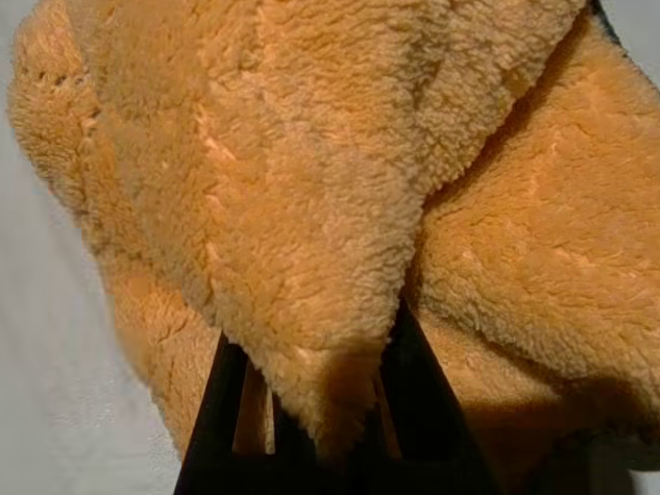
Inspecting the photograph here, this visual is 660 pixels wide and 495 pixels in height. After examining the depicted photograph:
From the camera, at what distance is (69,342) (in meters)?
0.157

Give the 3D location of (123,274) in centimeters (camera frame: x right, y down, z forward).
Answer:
(-4.1, 0.5, 12.9)

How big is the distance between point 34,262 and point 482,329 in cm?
10.9

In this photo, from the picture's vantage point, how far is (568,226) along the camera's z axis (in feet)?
0.401

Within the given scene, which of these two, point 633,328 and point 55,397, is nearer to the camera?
point 633,328

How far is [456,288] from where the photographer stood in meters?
0.127

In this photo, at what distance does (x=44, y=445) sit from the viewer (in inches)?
5.92

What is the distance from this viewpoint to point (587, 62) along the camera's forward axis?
0.130 meters

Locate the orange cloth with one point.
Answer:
[312, 156]

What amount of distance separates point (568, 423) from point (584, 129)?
53mm

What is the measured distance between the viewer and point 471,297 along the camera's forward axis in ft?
0.413

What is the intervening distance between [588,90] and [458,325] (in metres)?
0.048

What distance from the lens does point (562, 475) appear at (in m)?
0.141

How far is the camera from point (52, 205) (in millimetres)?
168

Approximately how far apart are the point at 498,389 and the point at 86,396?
92 mm

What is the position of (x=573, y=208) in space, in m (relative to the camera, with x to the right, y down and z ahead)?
(0.042, -0.006, 0.123)

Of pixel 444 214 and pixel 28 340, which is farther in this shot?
pixel 28 340
